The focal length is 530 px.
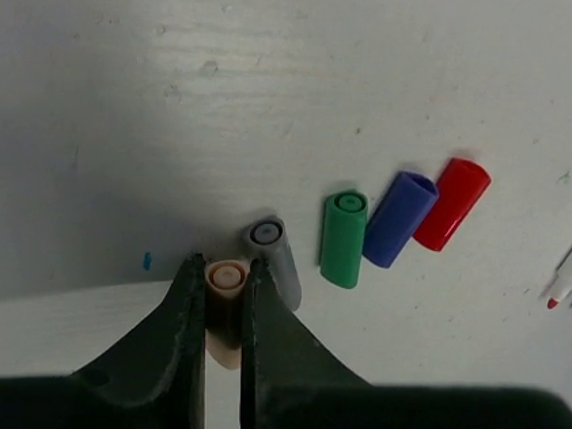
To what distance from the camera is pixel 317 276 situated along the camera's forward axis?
6.96 inches

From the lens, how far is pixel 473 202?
168 mm

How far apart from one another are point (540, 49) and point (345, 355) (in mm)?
133

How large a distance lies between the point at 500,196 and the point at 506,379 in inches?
6.47

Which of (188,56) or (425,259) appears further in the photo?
(425,259)

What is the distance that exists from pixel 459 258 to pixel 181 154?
12.8 centimetres

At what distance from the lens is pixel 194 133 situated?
0.12 meters

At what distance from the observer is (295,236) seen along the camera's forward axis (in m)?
0.16

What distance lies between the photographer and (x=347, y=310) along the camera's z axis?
197mm

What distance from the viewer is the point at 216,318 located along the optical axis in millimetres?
126

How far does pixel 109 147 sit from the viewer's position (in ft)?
0.38

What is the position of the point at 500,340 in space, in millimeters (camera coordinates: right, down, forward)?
(108, 63, 274)

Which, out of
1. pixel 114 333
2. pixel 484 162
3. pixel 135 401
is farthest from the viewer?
pixel 484 162

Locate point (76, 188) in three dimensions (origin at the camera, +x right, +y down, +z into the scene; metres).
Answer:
(-0.048, -0.006, 0.119)

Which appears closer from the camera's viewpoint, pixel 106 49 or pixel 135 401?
pixel 135 401

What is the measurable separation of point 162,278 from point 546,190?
0.484ft

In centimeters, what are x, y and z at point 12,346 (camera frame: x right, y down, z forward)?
(-7.3, 3.5, 14.1)

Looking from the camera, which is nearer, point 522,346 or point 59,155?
point 59,155

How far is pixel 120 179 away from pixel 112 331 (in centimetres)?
5.3

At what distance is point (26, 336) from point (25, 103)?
69mm

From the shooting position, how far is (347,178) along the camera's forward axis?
0.15 metres

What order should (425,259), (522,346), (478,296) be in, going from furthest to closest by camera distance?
(522,346) → (478,296) → (425,259)

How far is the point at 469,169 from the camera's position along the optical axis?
0.17 metres
